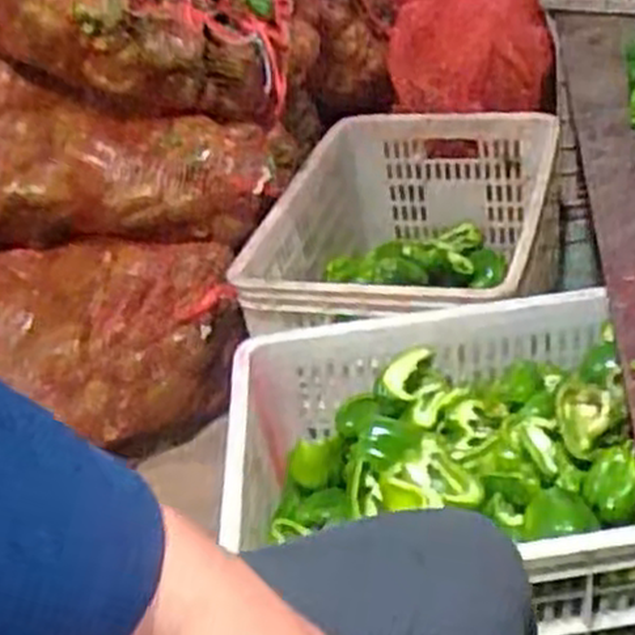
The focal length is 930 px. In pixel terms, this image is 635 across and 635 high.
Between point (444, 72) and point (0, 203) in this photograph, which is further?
point (444, 72)

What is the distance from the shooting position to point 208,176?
126.9 centimetres

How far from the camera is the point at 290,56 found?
129.6cm

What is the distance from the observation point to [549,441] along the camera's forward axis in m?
0.83

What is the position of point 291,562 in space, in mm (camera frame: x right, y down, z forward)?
(-13, 131, 497)

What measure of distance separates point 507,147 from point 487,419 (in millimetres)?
654

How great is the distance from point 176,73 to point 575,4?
30.26 inches

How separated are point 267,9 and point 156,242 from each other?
347 mm

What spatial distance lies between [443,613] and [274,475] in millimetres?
552

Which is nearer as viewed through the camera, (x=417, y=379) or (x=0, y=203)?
(x=417, y=379)

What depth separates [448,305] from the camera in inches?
39.97

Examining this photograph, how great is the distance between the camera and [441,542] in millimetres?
487

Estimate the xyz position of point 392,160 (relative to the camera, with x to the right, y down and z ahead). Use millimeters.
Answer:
(122, -251, 1502)

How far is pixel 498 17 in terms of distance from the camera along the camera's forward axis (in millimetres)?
1651

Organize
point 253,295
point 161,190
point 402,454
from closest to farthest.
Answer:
point 402,454
point 253,295
point 161,190

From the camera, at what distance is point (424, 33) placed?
161.9 cm

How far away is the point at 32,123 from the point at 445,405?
73.3 centimetres

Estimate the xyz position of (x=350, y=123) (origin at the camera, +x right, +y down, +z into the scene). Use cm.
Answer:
(5.5, -30.8, 150.4)

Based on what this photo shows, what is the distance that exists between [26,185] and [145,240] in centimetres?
16.8

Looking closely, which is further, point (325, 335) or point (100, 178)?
point (100, 178)

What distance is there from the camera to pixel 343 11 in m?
1.55

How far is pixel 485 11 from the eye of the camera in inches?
64.99

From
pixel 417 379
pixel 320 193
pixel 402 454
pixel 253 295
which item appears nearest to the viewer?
pixel 402 454
